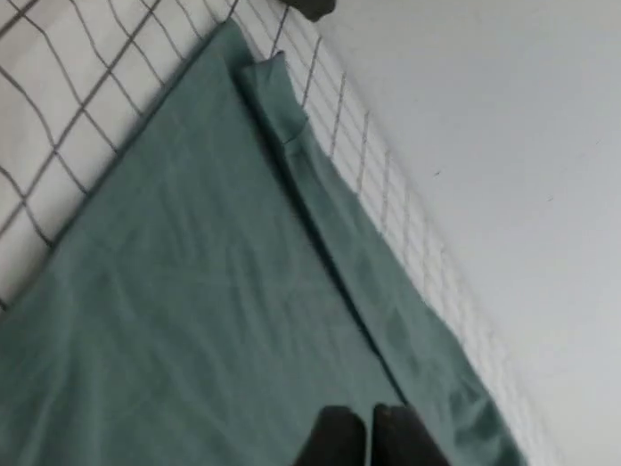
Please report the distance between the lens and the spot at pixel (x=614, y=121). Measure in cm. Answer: Close to 77.8 centimeters.
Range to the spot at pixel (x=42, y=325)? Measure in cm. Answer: Estimated at 29.5 centimeters.
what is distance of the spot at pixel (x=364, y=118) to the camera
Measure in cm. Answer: Depth: 80.1 centimeters.
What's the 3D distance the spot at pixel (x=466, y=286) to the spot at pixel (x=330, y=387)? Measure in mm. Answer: My estimate is 450 millimeters.
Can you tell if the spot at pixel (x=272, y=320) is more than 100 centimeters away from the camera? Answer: no
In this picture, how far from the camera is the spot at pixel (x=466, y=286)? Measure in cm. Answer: The camera is 91.5 centimeters from the spot at pixel (x=466, y=286).
